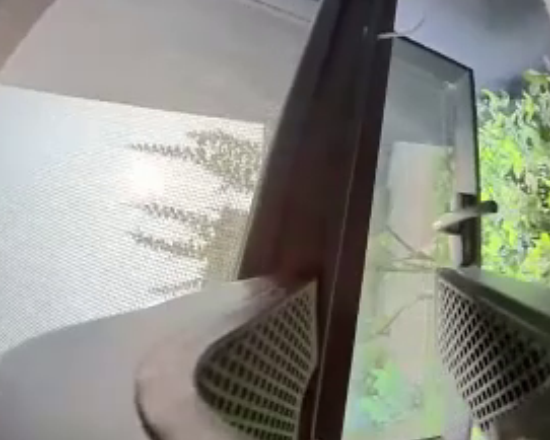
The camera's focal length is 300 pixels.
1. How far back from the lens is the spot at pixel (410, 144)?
It's 463 mm away.
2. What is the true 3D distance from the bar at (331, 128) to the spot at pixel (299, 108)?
About 17 mm apart.
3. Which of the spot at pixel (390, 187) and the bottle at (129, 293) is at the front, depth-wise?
I don't see any bottle in this image.
